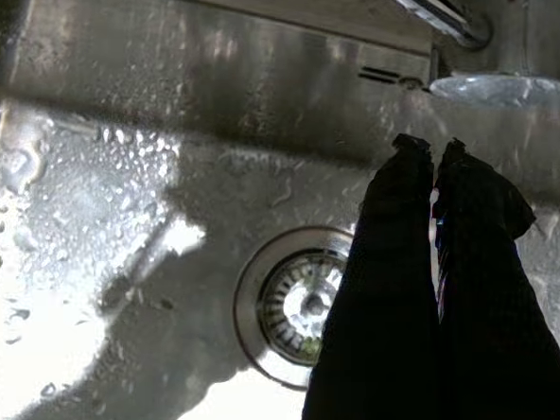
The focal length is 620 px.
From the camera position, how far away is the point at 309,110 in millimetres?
354

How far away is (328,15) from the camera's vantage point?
254mm

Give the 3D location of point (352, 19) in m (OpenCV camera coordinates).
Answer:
(0.031, -0.080, 0.255)

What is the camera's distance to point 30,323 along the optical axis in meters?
0.43

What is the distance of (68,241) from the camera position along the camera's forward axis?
0.43 metres

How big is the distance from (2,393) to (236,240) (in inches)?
7.05

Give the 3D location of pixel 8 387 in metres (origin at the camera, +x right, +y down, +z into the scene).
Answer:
(-0.174, 0.116, 0.427)

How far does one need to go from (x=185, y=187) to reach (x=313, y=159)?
3.60 inches

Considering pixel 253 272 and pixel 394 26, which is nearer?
pixel 394 26

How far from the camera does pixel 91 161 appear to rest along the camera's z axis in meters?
0.44

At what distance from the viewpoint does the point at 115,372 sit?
17.10 inches

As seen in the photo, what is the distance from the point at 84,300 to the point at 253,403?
0.14 meters

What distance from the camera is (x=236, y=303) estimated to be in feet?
1.46

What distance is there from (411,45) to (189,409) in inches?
11.84

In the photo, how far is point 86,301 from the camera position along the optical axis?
434 millimetres

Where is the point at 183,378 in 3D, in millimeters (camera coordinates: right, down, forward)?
(-65, 117, 440)

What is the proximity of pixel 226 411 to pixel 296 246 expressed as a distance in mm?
125

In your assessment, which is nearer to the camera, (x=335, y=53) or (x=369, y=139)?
(x=335, y=53)

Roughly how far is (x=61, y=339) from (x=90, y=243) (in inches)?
2.60

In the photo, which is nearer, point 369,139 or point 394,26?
point 394,26

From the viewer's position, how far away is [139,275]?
439 millimetres
